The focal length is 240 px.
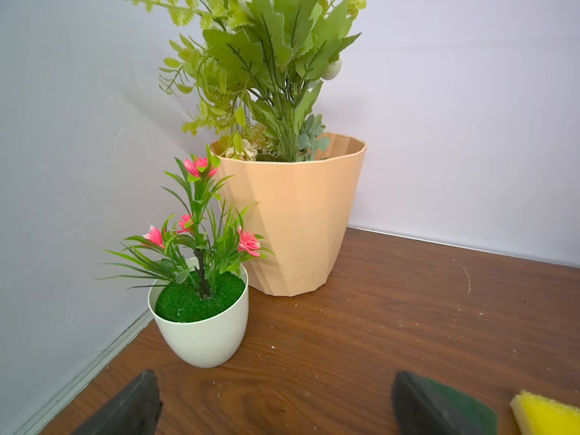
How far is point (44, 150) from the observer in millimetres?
236

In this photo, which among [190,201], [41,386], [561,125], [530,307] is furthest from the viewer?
[561,125]

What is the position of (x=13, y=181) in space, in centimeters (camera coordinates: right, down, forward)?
(-26.1, -3.2, 21.5)

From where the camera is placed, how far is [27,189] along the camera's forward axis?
0.224 metres

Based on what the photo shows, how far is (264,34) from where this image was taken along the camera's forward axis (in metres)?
0.213

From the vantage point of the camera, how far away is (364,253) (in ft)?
1.439

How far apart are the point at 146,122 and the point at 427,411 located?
0.401 metres

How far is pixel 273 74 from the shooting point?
0.770 feet

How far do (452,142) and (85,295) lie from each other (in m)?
0.583

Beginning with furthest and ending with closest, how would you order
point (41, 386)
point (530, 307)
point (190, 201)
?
point (530, 307) → point (41, 386) → point (190, 201)

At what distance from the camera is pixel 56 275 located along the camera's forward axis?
0.250m

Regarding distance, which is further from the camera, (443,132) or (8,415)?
(443,132)

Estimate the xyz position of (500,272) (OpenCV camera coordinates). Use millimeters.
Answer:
(332, 84, 406)

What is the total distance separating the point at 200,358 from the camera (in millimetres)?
224

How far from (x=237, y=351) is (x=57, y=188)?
0.849 feet

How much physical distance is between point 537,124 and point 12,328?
70.2 centimetres

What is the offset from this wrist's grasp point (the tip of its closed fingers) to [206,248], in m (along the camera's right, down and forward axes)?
(-0.072, -0.029, 0.131)

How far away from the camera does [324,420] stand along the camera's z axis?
0.213 metres

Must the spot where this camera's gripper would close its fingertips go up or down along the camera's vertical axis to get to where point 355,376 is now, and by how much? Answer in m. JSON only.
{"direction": "down", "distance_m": 0.099}

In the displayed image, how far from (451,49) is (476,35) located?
30mm

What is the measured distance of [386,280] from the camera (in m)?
0.381

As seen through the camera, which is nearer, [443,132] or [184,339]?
[184,339]

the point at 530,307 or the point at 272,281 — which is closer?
the point at 272,281

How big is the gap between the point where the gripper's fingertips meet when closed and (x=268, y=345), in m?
0.204

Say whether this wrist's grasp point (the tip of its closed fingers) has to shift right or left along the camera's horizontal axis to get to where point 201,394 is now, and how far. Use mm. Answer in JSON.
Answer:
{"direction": "left", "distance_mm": 82}

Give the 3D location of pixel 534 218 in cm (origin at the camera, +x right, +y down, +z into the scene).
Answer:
(40.6, 0.3, 43.8)

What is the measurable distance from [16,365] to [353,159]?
0.398 meters
